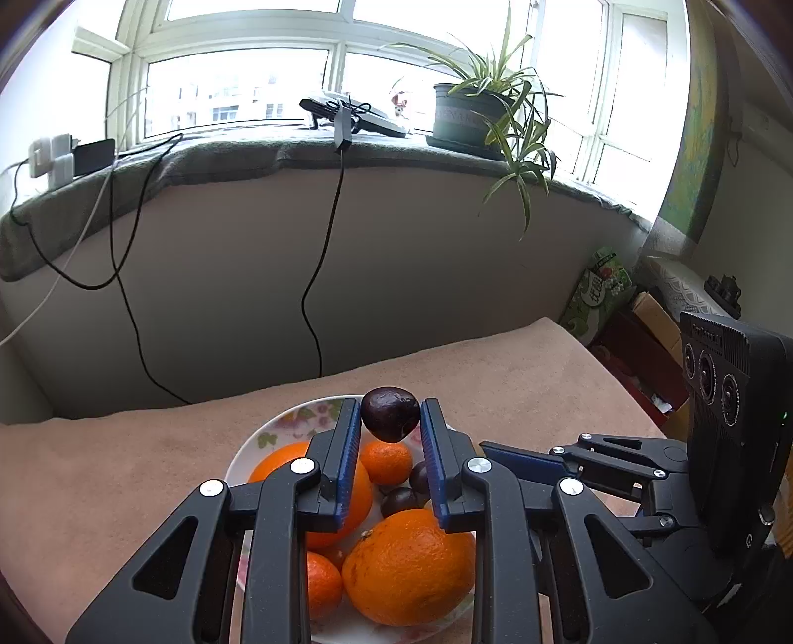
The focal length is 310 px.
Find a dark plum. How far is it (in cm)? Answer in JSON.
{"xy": [390, 414], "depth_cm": 11.3}
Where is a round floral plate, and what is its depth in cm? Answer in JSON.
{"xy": [270, 439], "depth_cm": 18.9}
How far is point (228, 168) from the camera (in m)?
0.243
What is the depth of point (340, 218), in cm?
33.2
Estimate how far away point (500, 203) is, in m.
0.424
